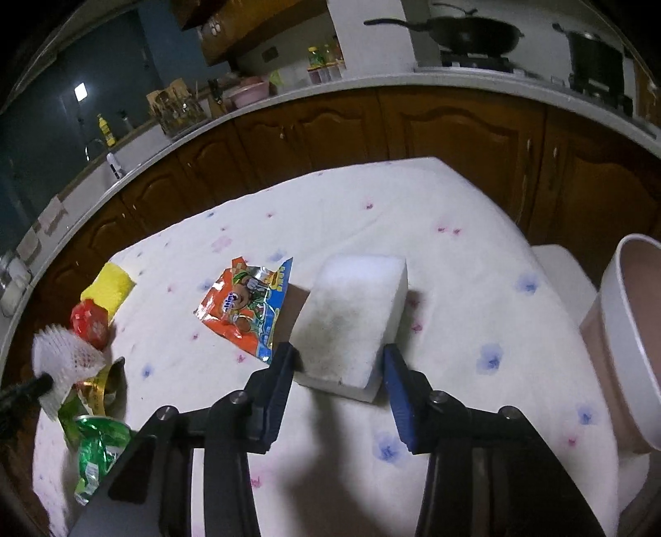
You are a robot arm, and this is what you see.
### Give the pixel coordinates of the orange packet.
column 247, row 305

